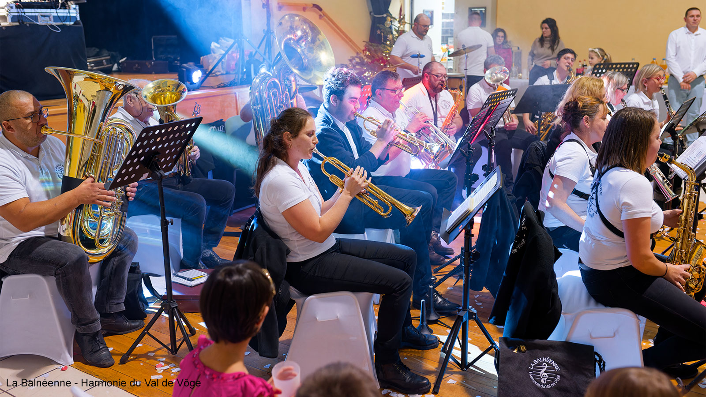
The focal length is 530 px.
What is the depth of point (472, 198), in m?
2.266
